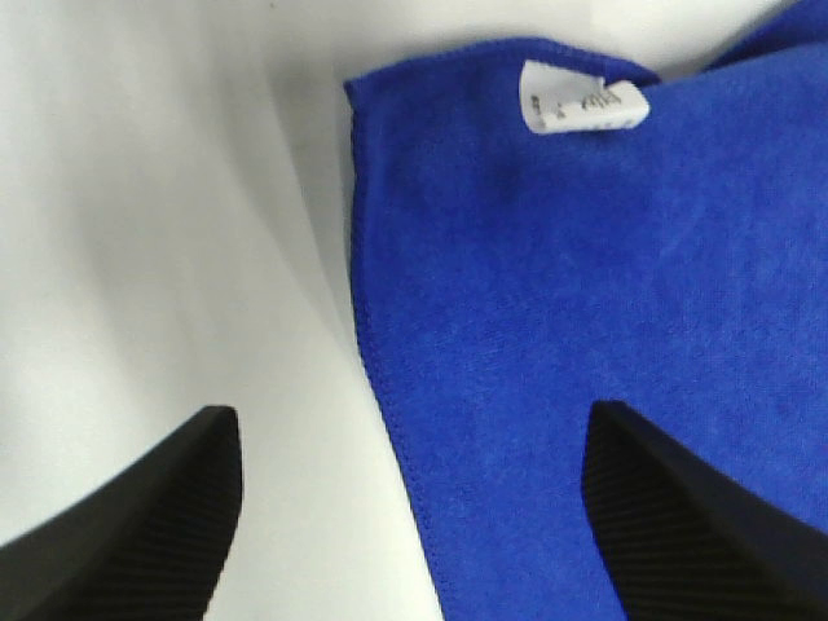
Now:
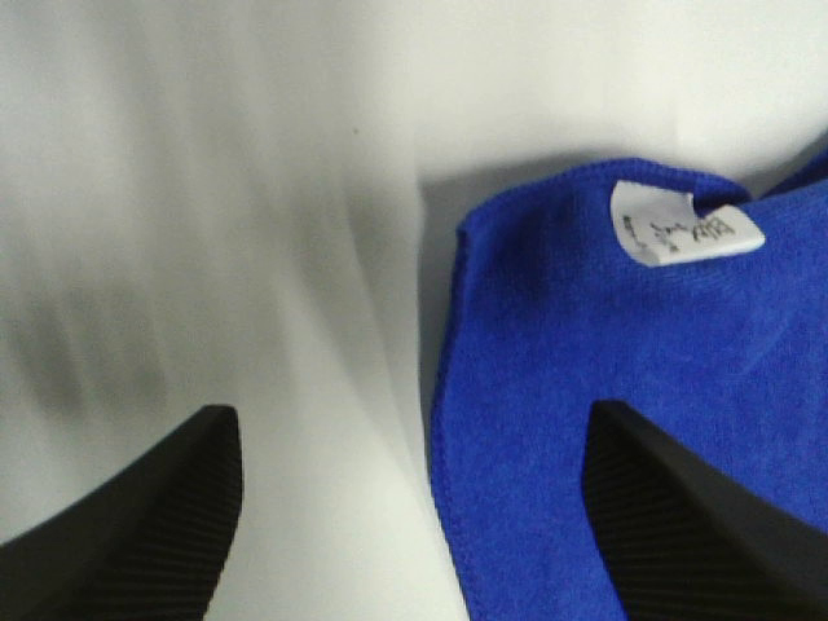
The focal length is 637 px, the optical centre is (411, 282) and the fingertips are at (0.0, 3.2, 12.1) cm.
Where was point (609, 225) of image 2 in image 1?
[516, 103]
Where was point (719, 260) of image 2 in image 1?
[614, 133]
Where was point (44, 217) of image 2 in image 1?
out of view
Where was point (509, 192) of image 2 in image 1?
[410, 61]
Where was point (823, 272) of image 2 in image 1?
[732, 155]
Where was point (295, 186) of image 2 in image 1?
[216, 58]
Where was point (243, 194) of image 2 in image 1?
[168, 70]
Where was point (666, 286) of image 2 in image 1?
[567, 161]
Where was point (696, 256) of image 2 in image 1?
[583, 124]
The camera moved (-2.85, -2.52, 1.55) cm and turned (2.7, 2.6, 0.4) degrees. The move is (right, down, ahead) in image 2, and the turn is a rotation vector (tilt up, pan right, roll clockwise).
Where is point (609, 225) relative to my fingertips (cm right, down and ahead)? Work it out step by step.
Same point in image 1: (516, 103)
Lens distortion: small
Without the rotation = (516, 103) rotated by (-2.7, -2.6, -0.4) degrees = (484, 135)
Disparity in x = 484 − 609 = -125 px
Pixels from centre = 484 − 411 = 73 px
Depth = (focal length × move right − pixels from centre × move ahead) / disparity = (637 × (-2.85) − 73 × 1.55) / (-125) = (-1815.45 − 113.15) / (-125) = -1928.6 / (-125) = 15.4 cm
Right of the camera = (x − centre x) × depth / focal length = (609 − 411) × 15.4 / 637 = 4.8 cm
Down from the camera = (y − centre y) × depth / focal length = (225 − 282) × 15.4 / 637 = -1.4 cm
Offset = (right, down, depth) − fingertips = (4.8, -1.4, 15.4) − (0.0, 3.2, 12.1) = (4.8, -4.6, 3.3) cm
Between the fingers? no
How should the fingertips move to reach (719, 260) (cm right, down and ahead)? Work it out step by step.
Same point in image 1: (614, 133)
Lens distortion: small
Without the rotation = (614, 133) rotated by (-2.7, -2.6, -0.4) degrees = (580, 165)
Disparity in x = 580 − 719 = -139 px
Pixels from centre = 580 − 411 = 169 px
Depth = (focal length × move right − pixels from centre × move ahead) / disparity = (637 × (-2.85) − 169 × 1.55) / (-139) = (-1815.45 − 261.95) / (-139) = -2077.4 / (-139) = 14.9 cm
Right of the camera = (x − centre x) × depth / focal length = (719 − 411) × 14.9 / 637 = 7.2 cm
Down from the camera = (y − centre y) × depth / focal length = (260 − 282) × 14.9 / 637 = -0.5 cm
Offset = (right, down, depth) − fingertips = (7.2, -0.5, 14.9) − (0.0, 3.2, 12.1) = (7.2, -3.7, 2.8) cm
Between the fingers? no
